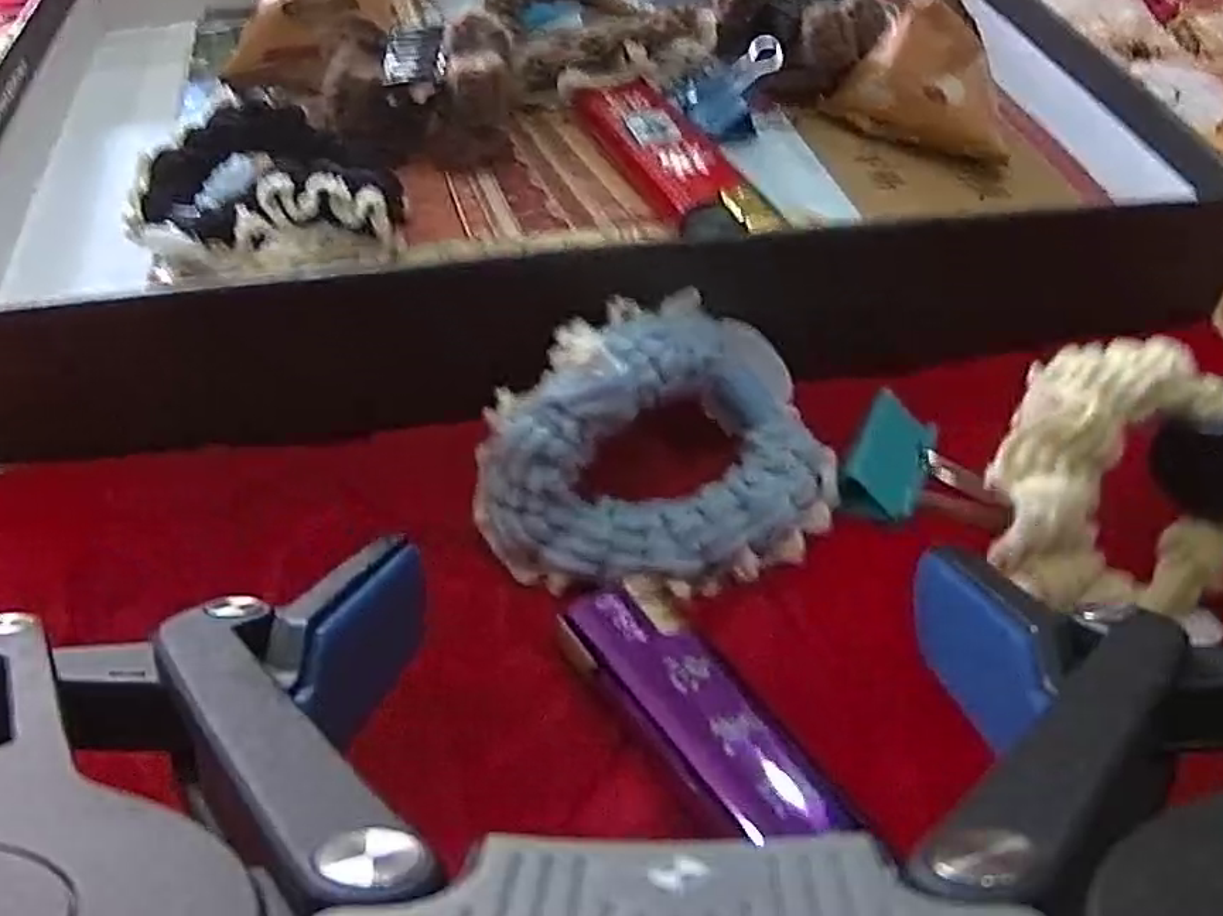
Scrolling through this picture from its lower end, which of the purple bar or the scrunchie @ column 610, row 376 do you come across first?
the purple bar
Should the camera swing right or left to bring the shallow box @ column 21, row 325 toward the centre of the view?
left
